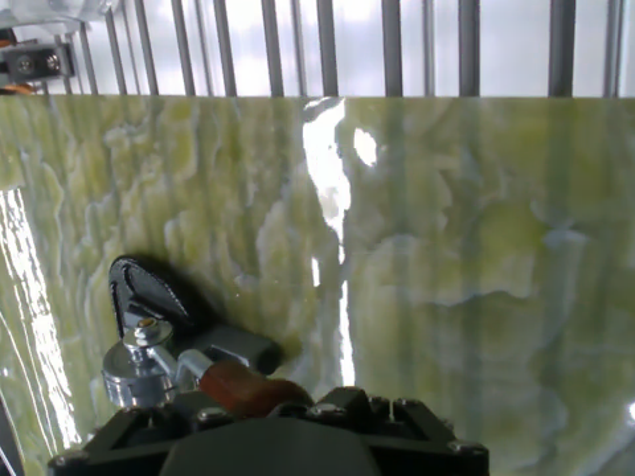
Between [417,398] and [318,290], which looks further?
[318,290]

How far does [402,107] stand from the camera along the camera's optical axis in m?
0.306

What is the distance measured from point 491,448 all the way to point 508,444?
1.2 cm

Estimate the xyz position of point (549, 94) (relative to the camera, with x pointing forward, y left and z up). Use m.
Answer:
(0.262, -0.098, 0.061)

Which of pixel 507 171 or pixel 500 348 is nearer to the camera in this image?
pixel 507 171

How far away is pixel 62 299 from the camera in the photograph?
63.3 centimetres

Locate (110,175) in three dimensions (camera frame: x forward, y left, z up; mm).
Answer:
(498, 176, 53)

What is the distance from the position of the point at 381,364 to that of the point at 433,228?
0.100 metres

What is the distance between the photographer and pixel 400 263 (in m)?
0.337

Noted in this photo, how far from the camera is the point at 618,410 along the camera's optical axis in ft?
0.938

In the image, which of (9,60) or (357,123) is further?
(9,60)

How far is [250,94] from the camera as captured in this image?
0.370m

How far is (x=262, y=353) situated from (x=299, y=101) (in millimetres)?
178

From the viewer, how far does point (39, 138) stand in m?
0.558

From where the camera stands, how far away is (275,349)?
0.425m

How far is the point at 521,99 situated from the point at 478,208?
0.055 m

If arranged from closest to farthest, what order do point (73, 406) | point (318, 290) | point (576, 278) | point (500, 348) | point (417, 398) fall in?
point (576, 278), point (500, 348), point (417, 398), point (318, 290), point (73, 406)

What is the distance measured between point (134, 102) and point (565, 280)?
32.4 cm

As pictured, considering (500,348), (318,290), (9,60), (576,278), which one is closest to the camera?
(576,278)

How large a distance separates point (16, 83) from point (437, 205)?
37.4 cm

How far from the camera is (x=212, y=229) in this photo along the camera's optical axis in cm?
43.3

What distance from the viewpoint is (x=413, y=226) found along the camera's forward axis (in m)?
0.324

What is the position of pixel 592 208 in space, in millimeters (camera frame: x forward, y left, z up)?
(265, -117, 13)
